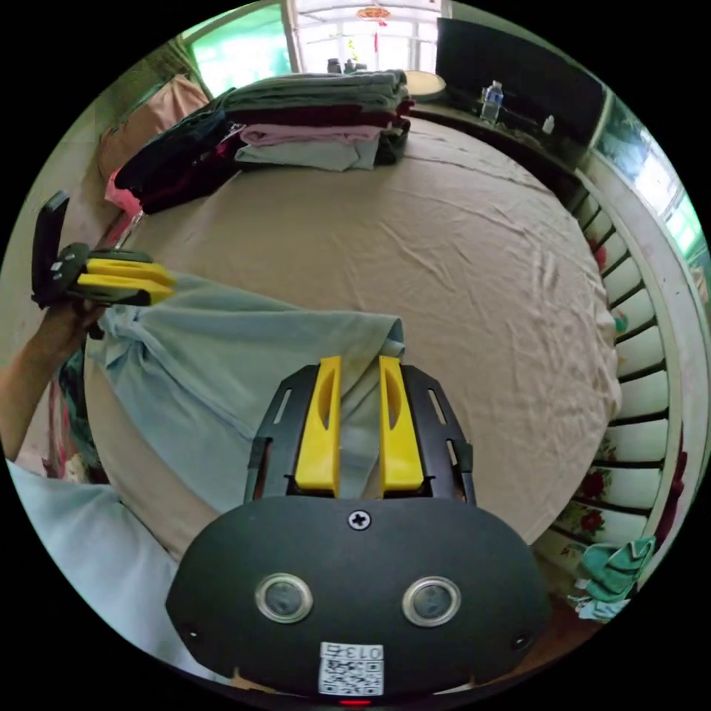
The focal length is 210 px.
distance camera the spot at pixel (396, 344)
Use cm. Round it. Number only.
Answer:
19
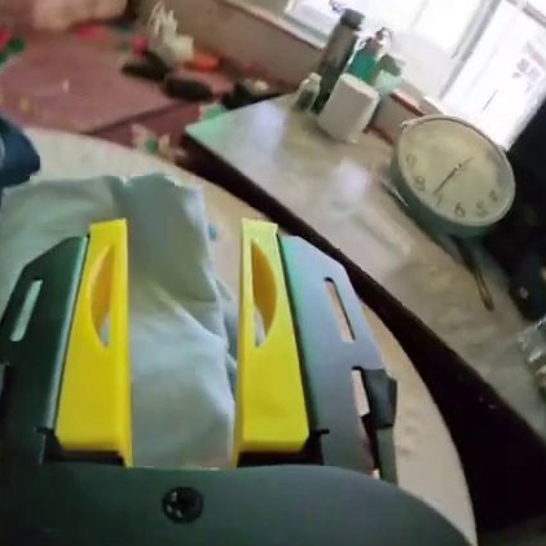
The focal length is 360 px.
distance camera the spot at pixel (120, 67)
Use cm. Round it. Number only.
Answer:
95
